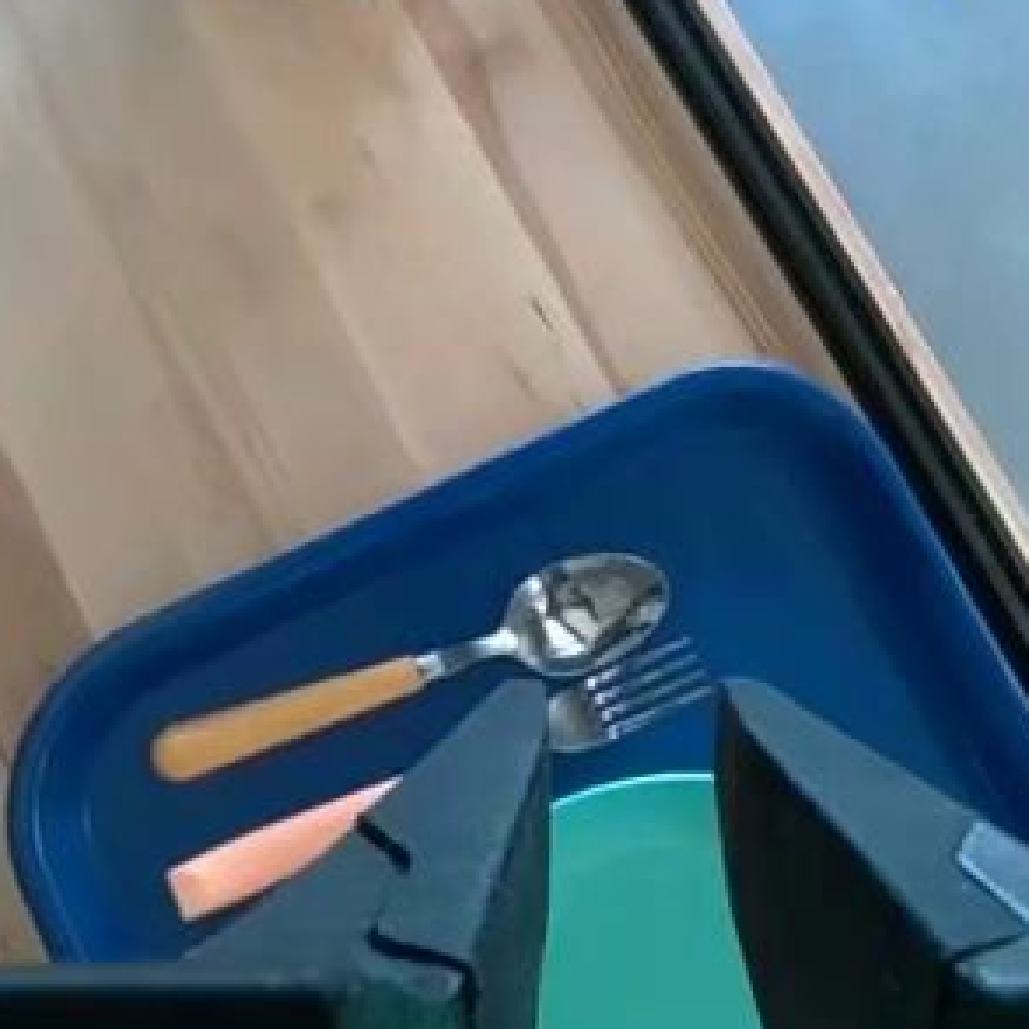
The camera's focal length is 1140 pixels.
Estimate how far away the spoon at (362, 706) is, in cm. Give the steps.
Actual size ≈ 18.8 cm
Edges: (188, 780), (662, 580)
Size in pixels = √((662 − 188)² + (780 − 580)²) = 514 px
Depth = focal length × actual size / size in pixels = 1140 × 18.8 / 514 = 41.7 cm
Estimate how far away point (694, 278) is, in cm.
48.9
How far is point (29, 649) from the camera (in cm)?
40.6
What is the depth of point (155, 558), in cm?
42.1
